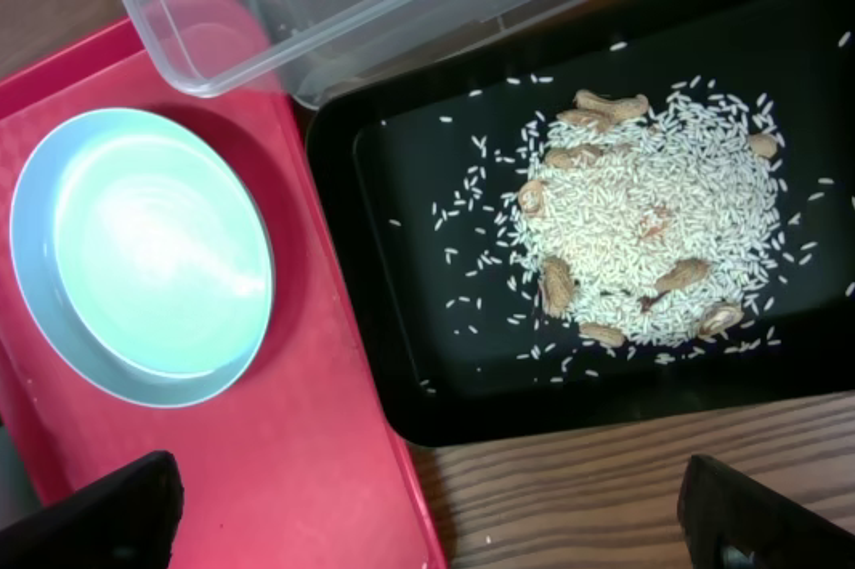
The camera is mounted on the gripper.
Q: What planar move lines the claw up with the red tray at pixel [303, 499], no forward motion?
A. right 87 millimeters / up 207 millimeters
B. right 87 millimeters / down 207 millimeters
C. left 87 millimeters / up 207 millimeters
D. left 87 millimeters / down 207 millimeters
A: D
Q: How far is the light blue bowl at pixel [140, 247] from the end effector fingertips?
A. 438 millimeters
B. 307 millimeters
A: B
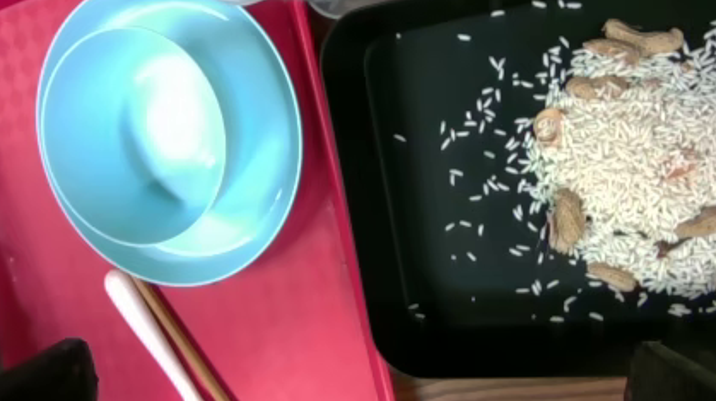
Q: What planar move lines the claw up with the light blue plate at pixel [158, 2], no forward motion?
A. right 120 millimeters / down 23 millimeters
B. left 120 millimeters / down 23 millimeters
C. right 120 millimeters / up 23 millimeters
D. left 120 millimeters / up 23 millimeters
A: D
Q: How far is the light blue bowl at pixel [132, 111] from the end effector fingertips?
A. 299 millimeters
B. 658 millimeters
A: A
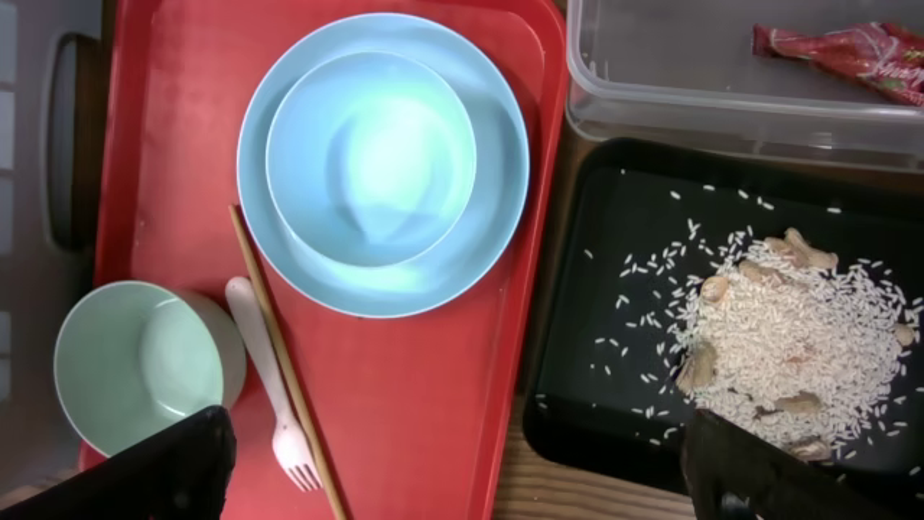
Q: What planar move lines the claw up with the red wrapper, no forward motion?
A. right 225 millimeters / down 68 millimeters
B. left 225 millimeters / down 68 millimeters
C. left 225 millimeters / up 68 millimeters
D. right 225 millimeters / up 68 millimeters
A: D
Q: How far is the white fork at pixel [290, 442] from the end effector fingertips?
A. 189 millimeters
B. 267 millimeters
A: B
